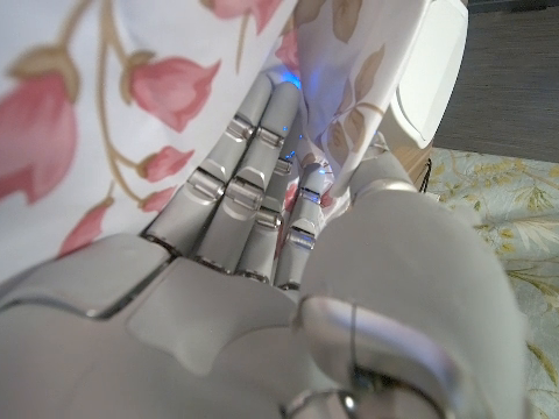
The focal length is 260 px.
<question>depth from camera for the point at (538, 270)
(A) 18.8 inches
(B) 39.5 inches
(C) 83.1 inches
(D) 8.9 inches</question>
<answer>A</answer>
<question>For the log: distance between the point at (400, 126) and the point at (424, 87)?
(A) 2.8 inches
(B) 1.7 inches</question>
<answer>B</answer>
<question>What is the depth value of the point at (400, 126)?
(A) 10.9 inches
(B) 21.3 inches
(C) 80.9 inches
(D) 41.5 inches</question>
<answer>A</answer>
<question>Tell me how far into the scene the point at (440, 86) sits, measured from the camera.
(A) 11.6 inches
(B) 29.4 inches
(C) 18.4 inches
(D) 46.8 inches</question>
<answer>A</answer>
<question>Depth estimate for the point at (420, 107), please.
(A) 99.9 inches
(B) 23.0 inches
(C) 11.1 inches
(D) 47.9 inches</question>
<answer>C</answer>
